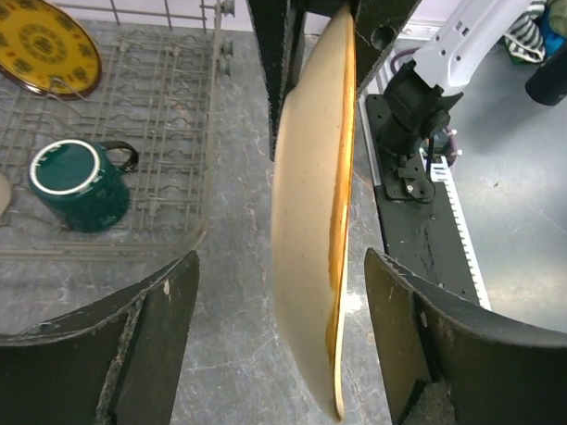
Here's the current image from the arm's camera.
* **camera depth of the spot at pixel [226, 363] (centimeters):** 41.1
* **the spot at pixel [485, 225] depth from viewpoint (centimeters):** 53.3
* **depth at the spot at pixel [251, 32] (centimeters):** 65.2
* **nearer of the spot at pixel [155, 281] and the spot at pixel [131, 234]:** spot at pixel [155, 281]
* **distance camera to the spot at pixel [224, 381] (centimeters):** 40.2
